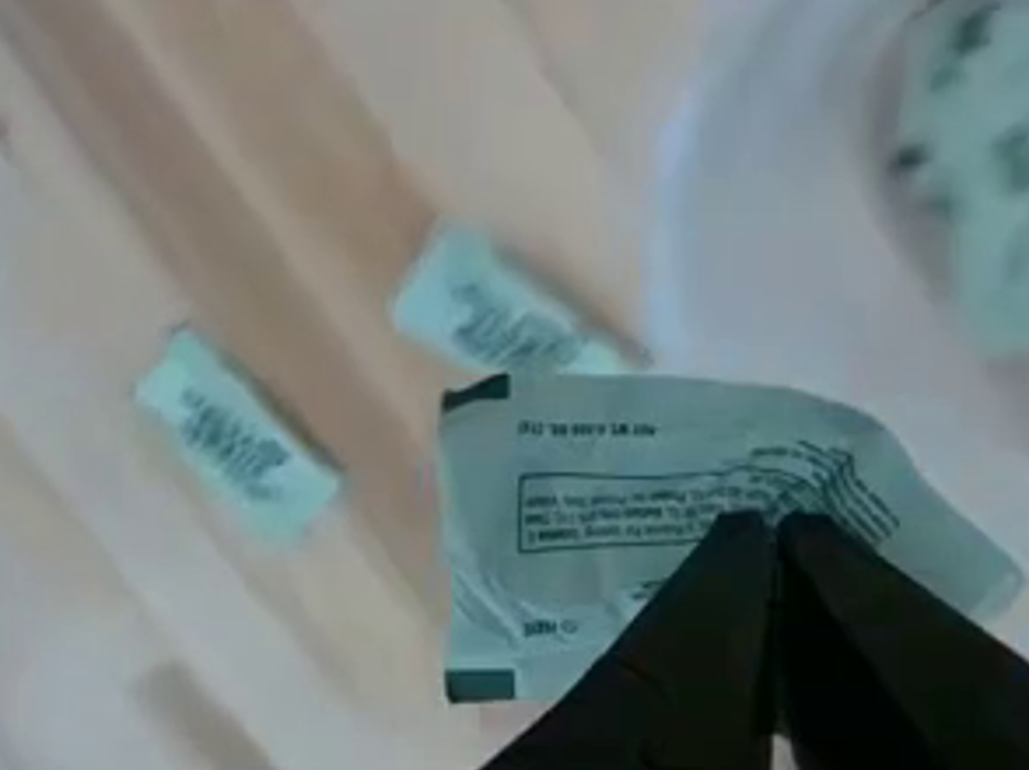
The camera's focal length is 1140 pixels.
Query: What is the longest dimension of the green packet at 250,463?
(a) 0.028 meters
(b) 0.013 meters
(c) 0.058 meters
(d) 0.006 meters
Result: (c) 0.058 meters
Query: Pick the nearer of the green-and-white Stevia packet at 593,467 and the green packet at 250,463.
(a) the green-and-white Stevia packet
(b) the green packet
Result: (a) the green-and-white Stevia packet
